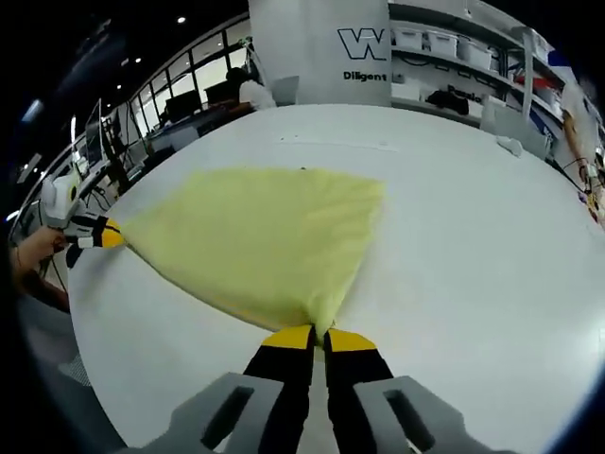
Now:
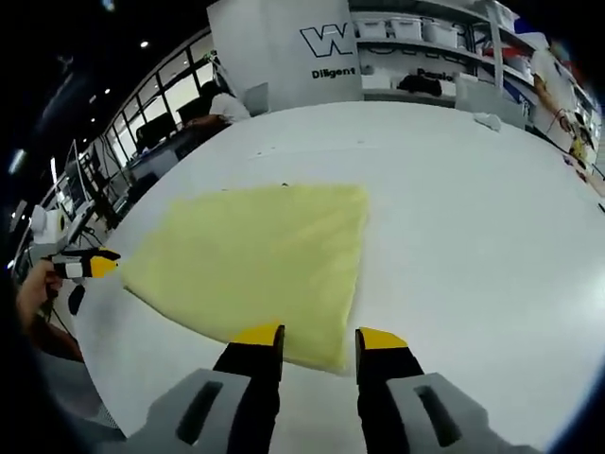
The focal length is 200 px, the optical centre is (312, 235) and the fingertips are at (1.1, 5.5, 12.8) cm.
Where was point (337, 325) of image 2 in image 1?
[333, 305]
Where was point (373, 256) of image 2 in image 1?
[380, 248]
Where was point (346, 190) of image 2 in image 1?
[363, 183]
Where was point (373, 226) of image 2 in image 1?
[385, 221]
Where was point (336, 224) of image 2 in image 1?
[348, 212]
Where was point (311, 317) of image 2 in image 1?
[308, 293]
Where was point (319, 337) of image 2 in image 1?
[313, 313]
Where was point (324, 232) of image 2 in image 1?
[336, 218]
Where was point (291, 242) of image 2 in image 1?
[301, 221]
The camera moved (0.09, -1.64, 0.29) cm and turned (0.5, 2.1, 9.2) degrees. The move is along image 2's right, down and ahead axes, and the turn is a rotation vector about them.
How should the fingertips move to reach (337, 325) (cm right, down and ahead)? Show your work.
Same point in image 1: (333, 305)
Lens distortion: too large to triangulate
Depth by eye ≈ 14.0 cm
Right of the camera ≈ 1.9 cm
Down from the camera ≈ 6.8 cm
Offset = (right, down, depth) − fingertips = (1.9, 6.8, 14.0) − (1.1, 5.5, 12.8) = (0.8, 1.3, 1.2) cm
Between the fingers? maybe
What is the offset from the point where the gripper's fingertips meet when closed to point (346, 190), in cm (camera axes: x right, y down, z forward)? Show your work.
Same point in image 1: (363, 183)
Lens distortion: too large to triangulate
Depth by eye ≈ 24.5 cm
Right of the camera ≈ 4.3 cm
Down from the camera ≈ -5.7 cm
Offset = (right, down, depth) − fingertips = (4.3, -5.7, 24.5) − (1.1, 5.5, 12.8) = (3.2, -11.2, 11.7) cm
Between the fingers? no
